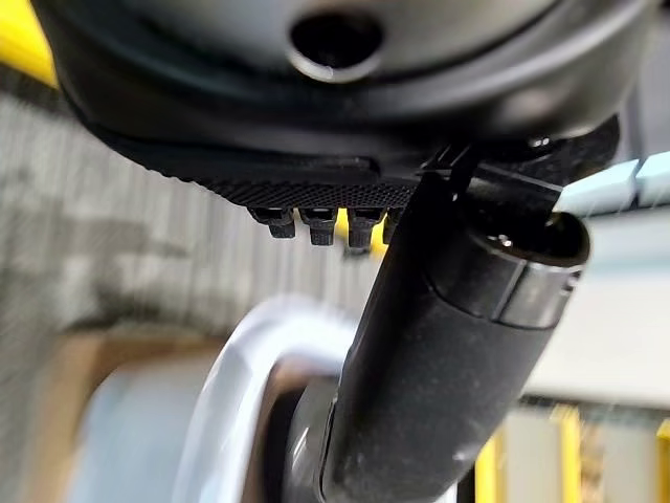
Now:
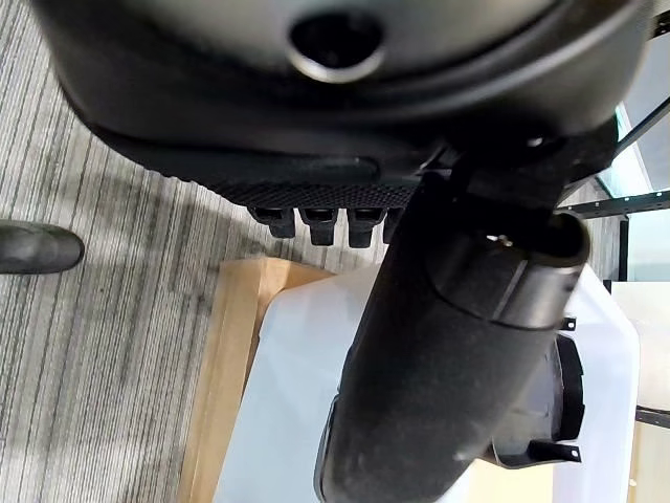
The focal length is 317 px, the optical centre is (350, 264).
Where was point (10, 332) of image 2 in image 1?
out of view
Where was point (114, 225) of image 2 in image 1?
out of view
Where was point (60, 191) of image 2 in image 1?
out of view
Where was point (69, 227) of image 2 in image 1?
out of view
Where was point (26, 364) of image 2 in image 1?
out of view
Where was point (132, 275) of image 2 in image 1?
out of view
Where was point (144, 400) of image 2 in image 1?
out of view
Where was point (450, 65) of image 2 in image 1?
on the gripper
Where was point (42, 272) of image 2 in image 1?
out of view
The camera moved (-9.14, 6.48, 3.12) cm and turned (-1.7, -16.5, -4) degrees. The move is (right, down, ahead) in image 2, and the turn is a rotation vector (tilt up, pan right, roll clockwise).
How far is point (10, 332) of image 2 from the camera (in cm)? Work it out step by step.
Same point in image 1: out of view, so can't triangulate
Depth by eye ≈ 38.0 cm
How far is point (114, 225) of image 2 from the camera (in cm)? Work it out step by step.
Same point in image 1: out of view, so can't triangulate
Depth by eye ≈ 44.0 cm
